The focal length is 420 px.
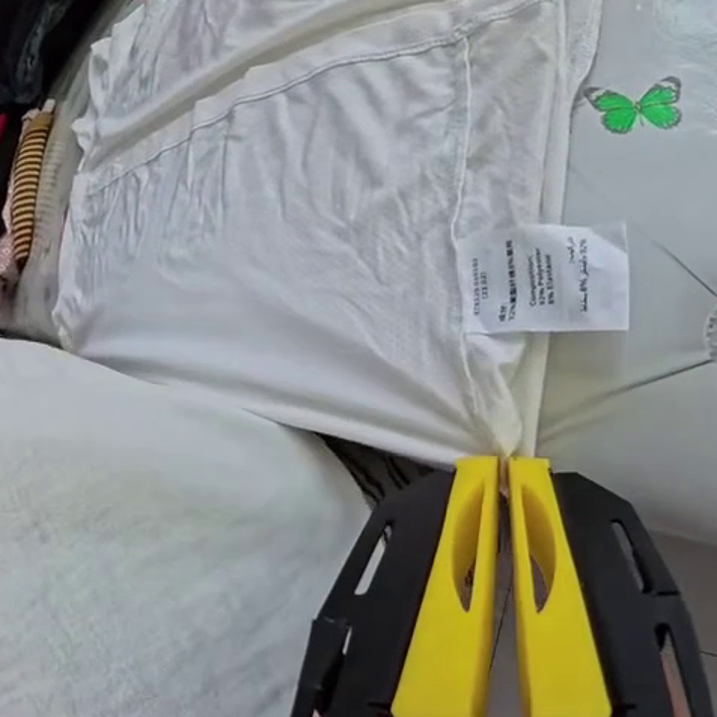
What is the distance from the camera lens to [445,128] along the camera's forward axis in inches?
6.17

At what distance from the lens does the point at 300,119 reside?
0.206 m

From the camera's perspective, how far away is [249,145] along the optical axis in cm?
22.9

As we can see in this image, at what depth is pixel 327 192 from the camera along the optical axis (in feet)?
0.626

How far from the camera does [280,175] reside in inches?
8.30

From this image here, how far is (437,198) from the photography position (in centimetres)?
15.8

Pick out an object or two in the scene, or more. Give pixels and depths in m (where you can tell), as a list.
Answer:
- shirt (330, 140): 0.192 m
- care label (544, 279)

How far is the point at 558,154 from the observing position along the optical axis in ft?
0.427
